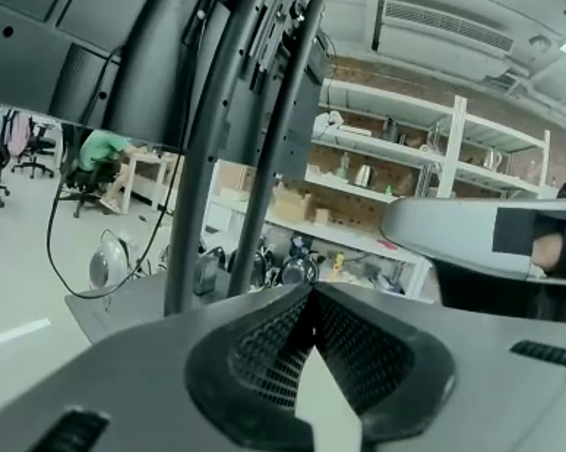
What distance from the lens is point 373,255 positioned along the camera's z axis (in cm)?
237.6

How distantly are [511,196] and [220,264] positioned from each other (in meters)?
2.88

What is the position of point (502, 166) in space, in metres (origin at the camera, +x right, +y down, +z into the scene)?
(2.492, -0.553, 1.758)

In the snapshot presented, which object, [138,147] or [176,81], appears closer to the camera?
[176,81]

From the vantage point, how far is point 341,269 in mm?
2140

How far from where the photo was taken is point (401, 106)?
1576mm

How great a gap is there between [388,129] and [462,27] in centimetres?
122.2

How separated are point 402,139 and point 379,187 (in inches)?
28.27

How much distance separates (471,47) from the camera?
1.17m

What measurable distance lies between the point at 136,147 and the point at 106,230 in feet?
3.44

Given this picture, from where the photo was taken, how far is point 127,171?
7.369 ft

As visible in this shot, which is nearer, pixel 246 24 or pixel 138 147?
pixel 246 24

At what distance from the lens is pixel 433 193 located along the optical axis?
1.90 meters

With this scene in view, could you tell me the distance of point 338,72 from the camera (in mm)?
2127

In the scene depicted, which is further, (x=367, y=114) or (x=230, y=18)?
(x=367, y=114)

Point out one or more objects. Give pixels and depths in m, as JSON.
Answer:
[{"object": "poles", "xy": [278, 113], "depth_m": 0.481}]

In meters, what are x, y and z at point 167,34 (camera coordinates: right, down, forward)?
(-0.202, -0.296, 0.259)

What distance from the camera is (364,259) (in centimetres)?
237.2
